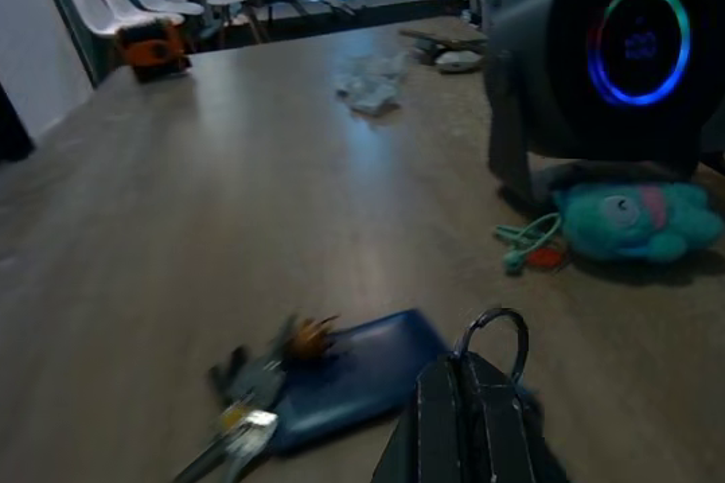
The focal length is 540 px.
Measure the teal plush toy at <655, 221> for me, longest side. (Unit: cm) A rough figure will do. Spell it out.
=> nine centimetres
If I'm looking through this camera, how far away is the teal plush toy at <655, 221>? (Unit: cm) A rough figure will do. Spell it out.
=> thirty-two centimetres
